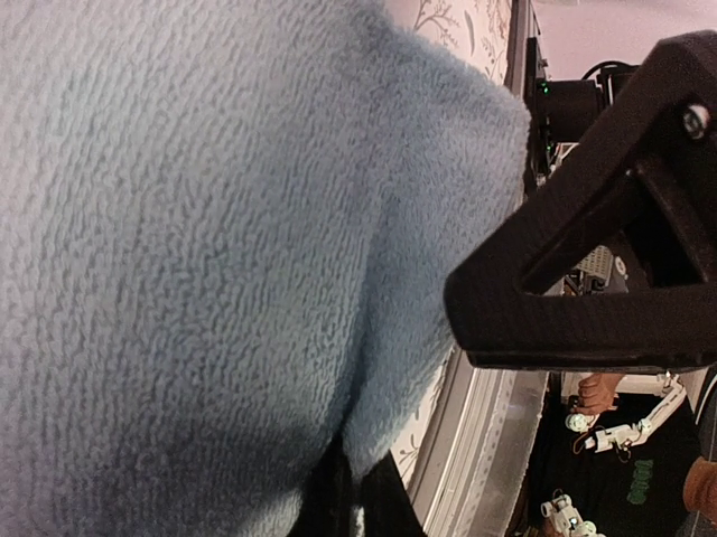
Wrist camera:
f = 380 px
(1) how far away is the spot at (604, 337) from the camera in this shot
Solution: 5 cm
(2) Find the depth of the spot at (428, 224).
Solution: 9 cm
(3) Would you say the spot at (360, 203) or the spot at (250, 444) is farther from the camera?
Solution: the spot at (360, 203)
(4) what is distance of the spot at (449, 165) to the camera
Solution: 9 cm
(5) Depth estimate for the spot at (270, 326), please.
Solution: 7 cm
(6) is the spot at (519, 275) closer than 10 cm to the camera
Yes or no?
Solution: yes
